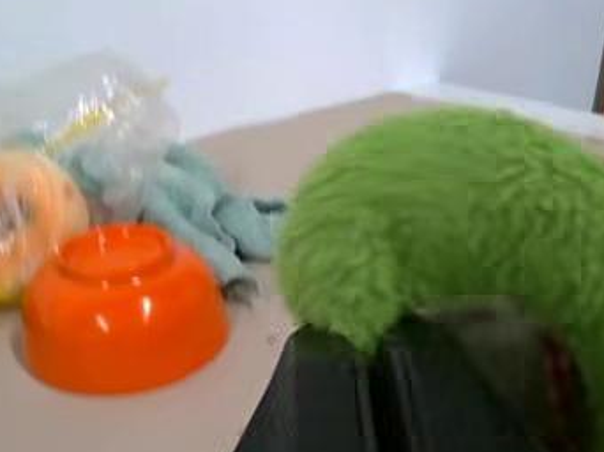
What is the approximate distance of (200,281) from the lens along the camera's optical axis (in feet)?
1.19

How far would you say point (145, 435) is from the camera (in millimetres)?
296

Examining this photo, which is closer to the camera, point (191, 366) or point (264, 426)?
point (264, 426)

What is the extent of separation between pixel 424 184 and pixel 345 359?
0.080 ft

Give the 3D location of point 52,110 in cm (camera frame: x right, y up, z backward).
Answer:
(-14.8, 6.8, -41.8)

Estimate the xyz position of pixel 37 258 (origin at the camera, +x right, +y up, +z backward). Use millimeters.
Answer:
(-140, -18, -369)

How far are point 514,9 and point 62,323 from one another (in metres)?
0.89

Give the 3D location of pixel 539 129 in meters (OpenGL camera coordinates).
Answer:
(0.030, 0.012, -0.088)

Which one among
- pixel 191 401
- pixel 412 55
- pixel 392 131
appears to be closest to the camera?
pixel 392 131

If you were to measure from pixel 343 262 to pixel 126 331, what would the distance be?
25.4 cm

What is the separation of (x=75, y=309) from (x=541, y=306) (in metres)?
0.28

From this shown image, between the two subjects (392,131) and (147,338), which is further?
(147,338)

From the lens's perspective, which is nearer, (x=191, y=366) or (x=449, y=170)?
(x=449, y=170)

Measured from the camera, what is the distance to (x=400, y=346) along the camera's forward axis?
8.3 centimetres

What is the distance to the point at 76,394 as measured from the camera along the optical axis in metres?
0.32

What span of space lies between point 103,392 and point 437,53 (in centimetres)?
72.9

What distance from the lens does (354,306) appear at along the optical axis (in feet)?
0.29

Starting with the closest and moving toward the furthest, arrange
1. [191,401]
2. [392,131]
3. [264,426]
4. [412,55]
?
[264,426] < [392,131] < [191,401] < [412,55]

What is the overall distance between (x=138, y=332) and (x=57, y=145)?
0.479 feet

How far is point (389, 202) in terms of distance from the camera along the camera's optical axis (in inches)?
3.51

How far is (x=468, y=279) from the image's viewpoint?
8.7 cm

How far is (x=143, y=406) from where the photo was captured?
0.32 meters

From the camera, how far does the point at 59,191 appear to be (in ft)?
1.28
